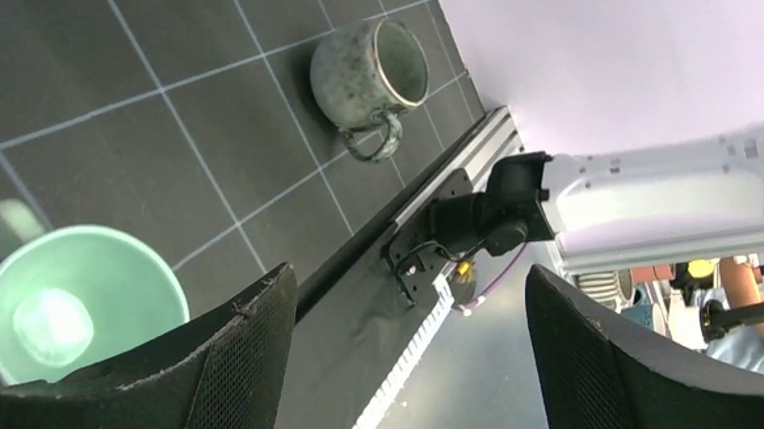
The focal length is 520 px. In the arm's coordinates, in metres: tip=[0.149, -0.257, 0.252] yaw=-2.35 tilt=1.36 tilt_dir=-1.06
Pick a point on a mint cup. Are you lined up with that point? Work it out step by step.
Mint cup: pixel (88, 294)
Where the gripper would land if lowered straight down: (78, 332)
Error right in the image ≈ -0.002 m
Error up in the image ≈ 0.021 m
Image right, in the arm's axes = (cos(yaw), sin(yaw)) = (cos(-2.35), sin(-2.35)) = (-0.703, -0.711)
Image up, in the arm's axes = (-sin(yaw), cos(yaw)) = (0.711, -0.703)
Move = error right * image right + error up * image up = -0.002 * (-0.703, -0.711) + 0.021 * (0.711, -0.703) = (0.016, -0.013) m
New position = tip + move = (0.149, -0.257) + (0.016, -0.013) = (0.165, -0.270) m
Distance to move = sqrt(0.016^2 + (-0.013)^2) = 0.021 m
Lined up (within 0.02 m)? 0.021 >= 0.02, so no
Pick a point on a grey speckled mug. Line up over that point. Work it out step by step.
Grey speckled mug: pixel (369, 71)
Where the gripper would land if lowered straight down: (78, 332)
Error right in the image ≈ 0.144 m
Error up in the image ≈ 0.215 m
Image right, in the arm's axes = (cos(yaw), sin(yaw)) = (cos(-2.35), sin(-2.35)) = (-0.703, -0.711)
Image up, in the arm's axes = (-sin(yaw), cos(yaw)) = (0.711, -0.703)
Move = error right * image right + error up * image up = 0.144 * (-0.703, -0.711) + 0.215 * (0.711, -0.703) = (0.052, -0.254) m
New position = tip + move = (0.149, -0.257) + (0.052, -0.254) = (0.201, -0.511) m
Distance to move = sqrt(0.052^2 + (-0.254)^2) = 0.259 m
Already lined up (within 0.02 m)? 0.259 >= 0.02, so no
